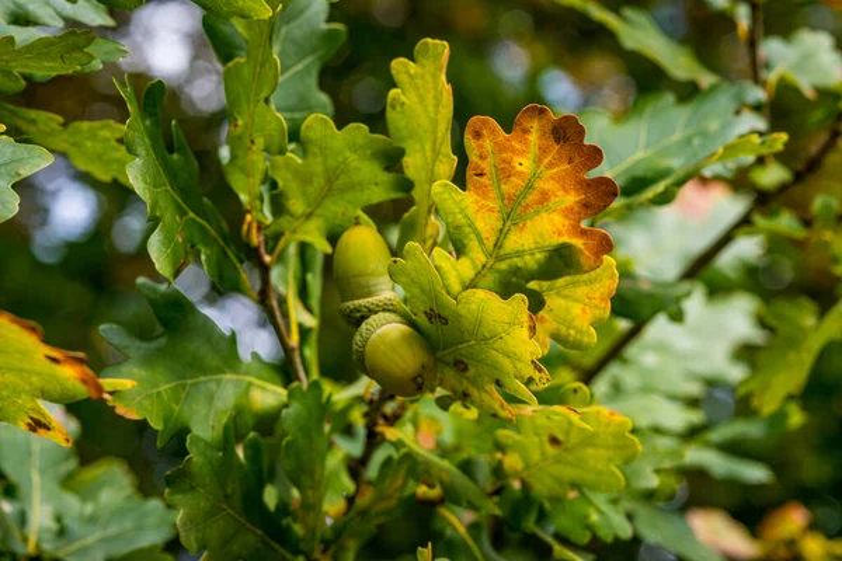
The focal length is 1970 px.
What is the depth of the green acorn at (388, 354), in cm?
53.7
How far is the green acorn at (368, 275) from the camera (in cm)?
56.2
